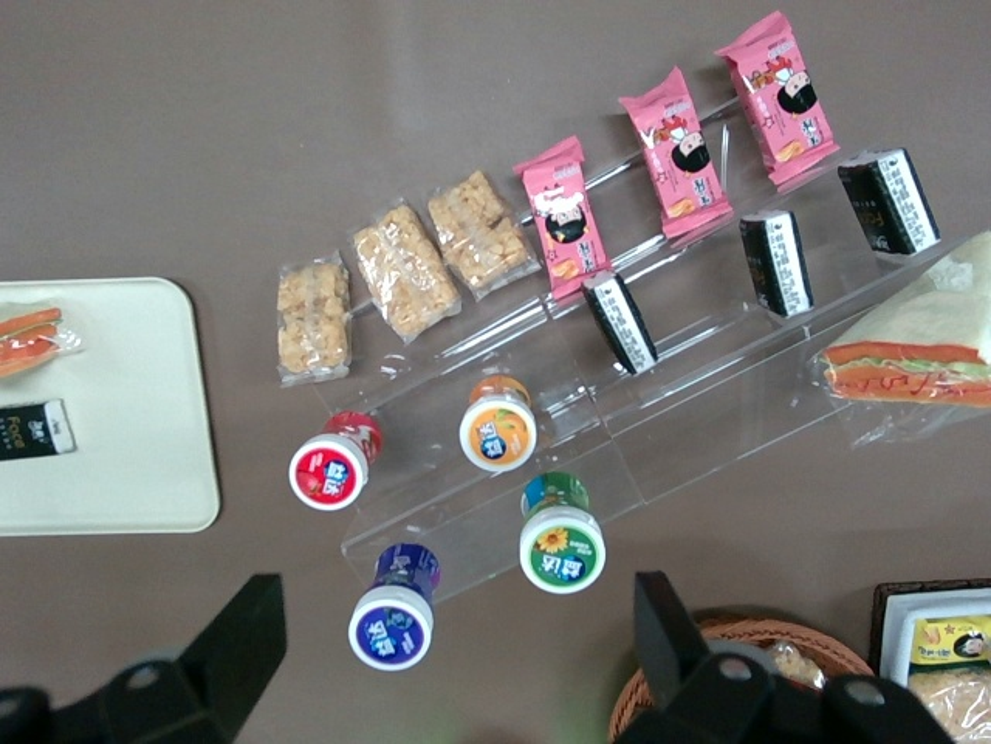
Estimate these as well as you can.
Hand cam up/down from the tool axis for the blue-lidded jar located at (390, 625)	down
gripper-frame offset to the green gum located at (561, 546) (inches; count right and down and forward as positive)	1.8, 3.3, 8.4
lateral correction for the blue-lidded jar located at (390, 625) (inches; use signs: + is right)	-2.6
